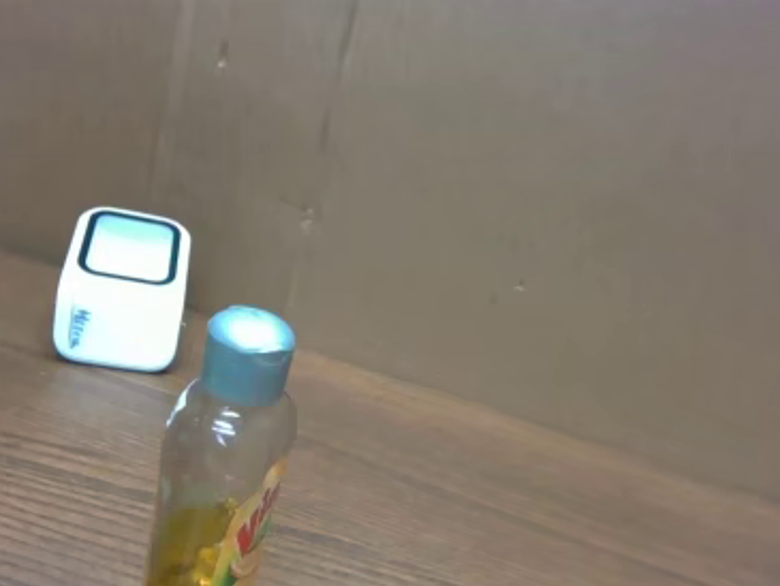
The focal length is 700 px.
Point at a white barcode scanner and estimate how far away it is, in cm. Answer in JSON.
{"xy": [122, 283], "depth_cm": 50.9}
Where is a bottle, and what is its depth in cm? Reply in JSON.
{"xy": [231, 422], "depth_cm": 23.9}
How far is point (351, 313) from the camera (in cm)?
63.5
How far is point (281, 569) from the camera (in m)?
0.374
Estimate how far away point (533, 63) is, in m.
0.528
